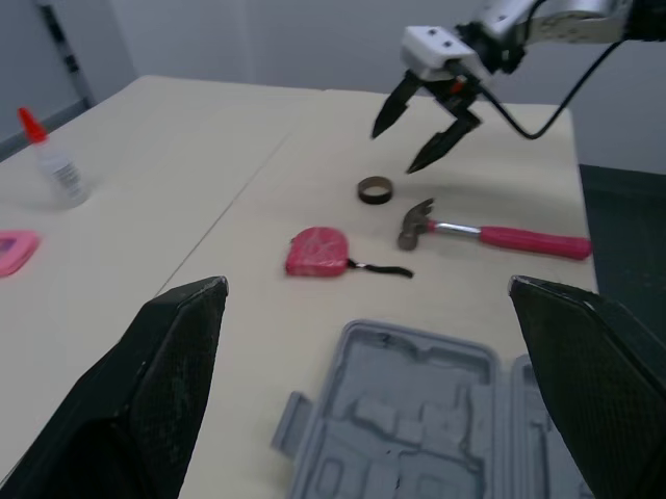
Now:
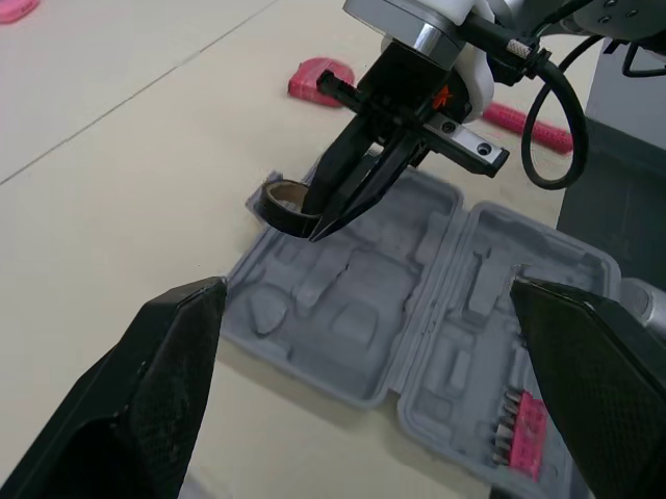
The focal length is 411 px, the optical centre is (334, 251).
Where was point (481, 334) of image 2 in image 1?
out of view
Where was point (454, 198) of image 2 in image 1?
[488, 359]
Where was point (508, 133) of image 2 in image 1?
[517, 253]
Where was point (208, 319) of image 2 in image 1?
on the gripper
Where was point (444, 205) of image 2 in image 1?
[481, 369]
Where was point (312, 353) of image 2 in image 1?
out of view
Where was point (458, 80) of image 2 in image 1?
moved
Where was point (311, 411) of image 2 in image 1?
out of view
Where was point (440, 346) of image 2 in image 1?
out of view
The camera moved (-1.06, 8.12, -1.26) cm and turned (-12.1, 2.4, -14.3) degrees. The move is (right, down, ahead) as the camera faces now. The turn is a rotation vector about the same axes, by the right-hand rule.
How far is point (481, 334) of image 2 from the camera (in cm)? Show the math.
Same point in image 1: out of view, so can't triangulate
Depth by eye ~ 27.3 cm
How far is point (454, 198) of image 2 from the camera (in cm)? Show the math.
Same point in image 1: (488, 359)
Lens distortion: small
Without the rotation = (488, 359) rotated by (12.1, -2.4, 14.3) degrees = (444, 300)
Shift in y = 300 - 198 = 102 px
Pixels from centre = 300 - 251 = 49 px
Depth = (focal length * move down - pixels from centre * move ahead) / shift = (411 * 8.12 - 49 * (-1.26)) / 102 = (3337.32 - (-61.74)) / 102 = 3399.06 / 102 = 33.3 cm
